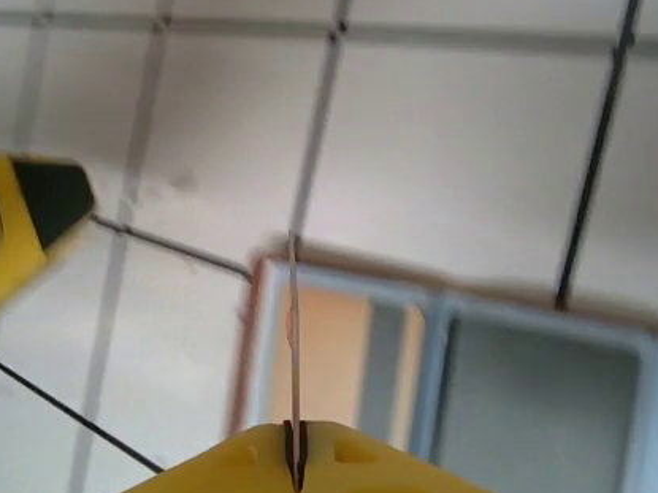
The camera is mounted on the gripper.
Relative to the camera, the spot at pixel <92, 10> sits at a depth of 31.7 centimeters.
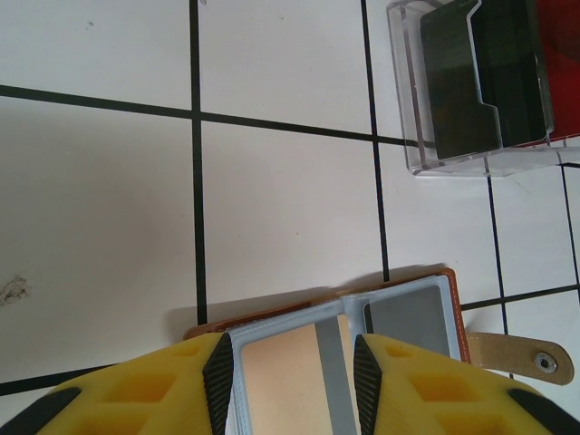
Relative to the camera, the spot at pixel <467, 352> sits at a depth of 20.6 centimeters.
